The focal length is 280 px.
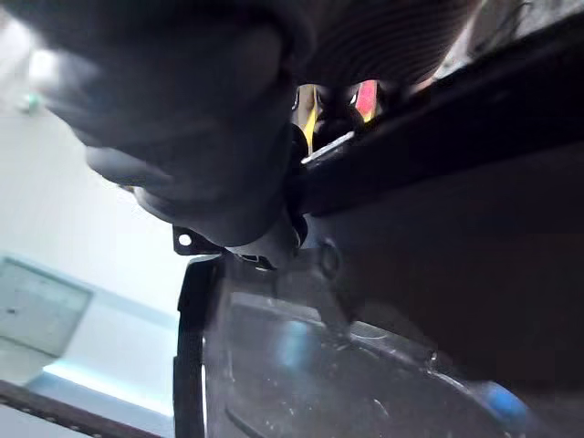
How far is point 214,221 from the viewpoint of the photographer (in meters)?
0.066

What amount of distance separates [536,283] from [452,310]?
2.2 cm

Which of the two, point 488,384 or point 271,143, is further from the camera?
point 488,384

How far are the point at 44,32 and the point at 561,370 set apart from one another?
0.114 metres

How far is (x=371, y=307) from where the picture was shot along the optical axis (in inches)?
3.75

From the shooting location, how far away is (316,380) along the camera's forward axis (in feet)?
0.364

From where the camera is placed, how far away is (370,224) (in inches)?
3.80

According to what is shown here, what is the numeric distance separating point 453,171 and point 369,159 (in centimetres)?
2.2

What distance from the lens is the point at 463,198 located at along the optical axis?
74mm

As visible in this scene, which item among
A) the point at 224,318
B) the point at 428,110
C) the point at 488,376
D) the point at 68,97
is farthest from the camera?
the point at 224,318

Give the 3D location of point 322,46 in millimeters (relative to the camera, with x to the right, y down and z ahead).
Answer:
(11, -55, 84)

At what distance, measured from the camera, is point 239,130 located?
0.049 m

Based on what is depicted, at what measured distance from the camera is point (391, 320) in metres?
0.090

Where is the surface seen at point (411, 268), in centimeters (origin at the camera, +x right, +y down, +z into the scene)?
(3.9, 1.2, 8.5)

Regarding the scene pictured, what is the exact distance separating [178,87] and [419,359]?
0.097 metres

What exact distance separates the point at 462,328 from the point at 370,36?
0.311 ft

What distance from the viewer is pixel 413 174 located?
0.077m

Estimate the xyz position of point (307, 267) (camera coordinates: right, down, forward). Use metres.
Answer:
(0.010, 0.018, 0.124)

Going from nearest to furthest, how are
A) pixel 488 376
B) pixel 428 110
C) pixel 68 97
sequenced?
pixel 68 97 < pixel 428 110 < pixel 488 376

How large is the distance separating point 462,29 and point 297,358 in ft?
0.462

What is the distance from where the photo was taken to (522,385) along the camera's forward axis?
0.070 meters

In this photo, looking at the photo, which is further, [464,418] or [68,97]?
[464,418]
